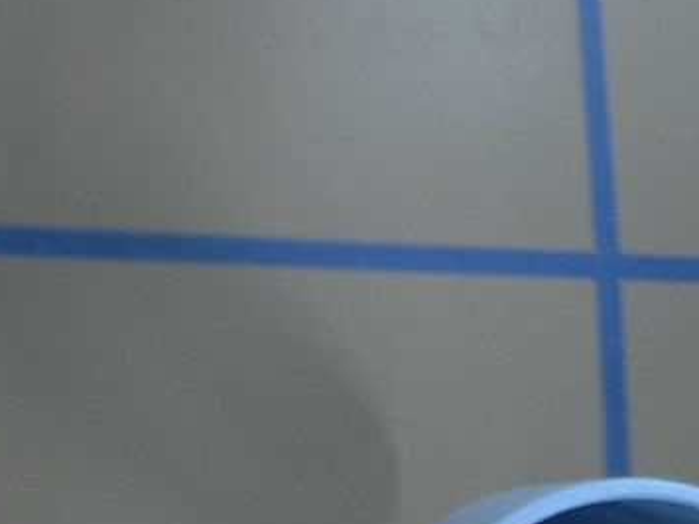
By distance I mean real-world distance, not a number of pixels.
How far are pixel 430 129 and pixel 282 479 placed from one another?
0.127 meters

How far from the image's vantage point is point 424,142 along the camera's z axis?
1.038 feet

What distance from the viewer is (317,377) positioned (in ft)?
0.966

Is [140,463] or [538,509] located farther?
[140,463]

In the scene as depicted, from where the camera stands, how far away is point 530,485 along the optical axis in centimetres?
30.2

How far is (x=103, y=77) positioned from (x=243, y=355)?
102 millimetres

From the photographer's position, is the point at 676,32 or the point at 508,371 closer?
the point at 508,371

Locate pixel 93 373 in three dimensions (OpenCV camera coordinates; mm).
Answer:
(-78, 34, 281)

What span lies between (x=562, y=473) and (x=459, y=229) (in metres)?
0.086

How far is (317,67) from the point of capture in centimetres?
31.3

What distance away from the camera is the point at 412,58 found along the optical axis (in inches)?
12.65

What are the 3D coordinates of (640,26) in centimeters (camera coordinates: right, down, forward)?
(10.9, -8.8, 34.3)

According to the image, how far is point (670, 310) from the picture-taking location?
324mm

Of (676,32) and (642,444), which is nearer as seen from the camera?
(642,444)

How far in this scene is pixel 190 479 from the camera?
281mm

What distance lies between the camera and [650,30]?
34.3 cm

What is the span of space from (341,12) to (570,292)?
0.412 feet

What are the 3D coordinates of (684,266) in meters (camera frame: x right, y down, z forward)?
(0.118, 0.002, 0.328)

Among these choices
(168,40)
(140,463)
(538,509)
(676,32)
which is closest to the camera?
(538,509)

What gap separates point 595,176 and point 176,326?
0.155m

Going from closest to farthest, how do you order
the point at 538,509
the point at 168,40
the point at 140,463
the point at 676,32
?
the point at 538,509 → the point at 140,463 → the point at 168,40 → the point at 676,32

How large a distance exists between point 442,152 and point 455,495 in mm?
114

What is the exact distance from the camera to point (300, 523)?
0.935 feet
